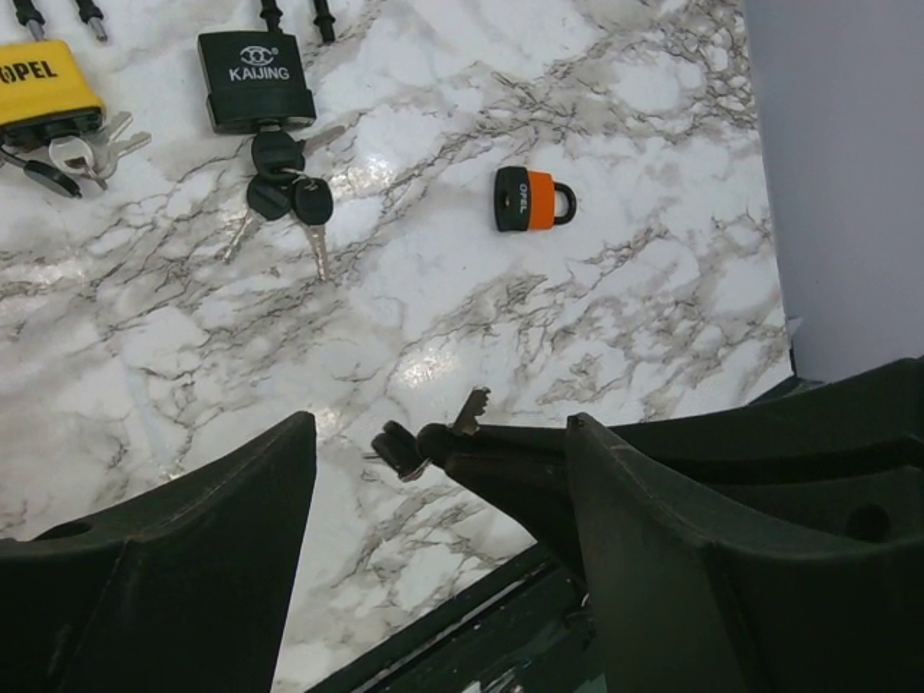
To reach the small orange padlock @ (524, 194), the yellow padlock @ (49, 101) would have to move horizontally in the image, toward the right.
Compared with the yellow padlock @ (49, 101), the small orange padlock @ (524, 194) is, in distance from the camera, farther.
